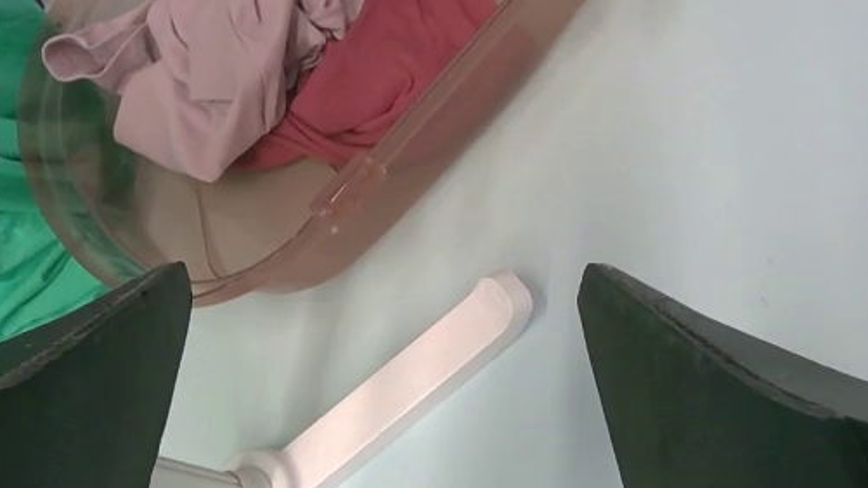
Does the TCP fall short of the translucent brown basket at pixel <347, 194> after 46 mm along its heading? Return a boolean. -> true
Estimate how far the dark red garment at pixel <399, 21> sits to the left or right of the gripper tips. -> 8 mm right
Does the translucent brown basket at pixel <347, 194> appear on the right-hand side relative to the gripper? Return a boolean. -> false
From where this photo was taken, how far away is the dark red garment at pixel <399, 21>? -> about 459 mm
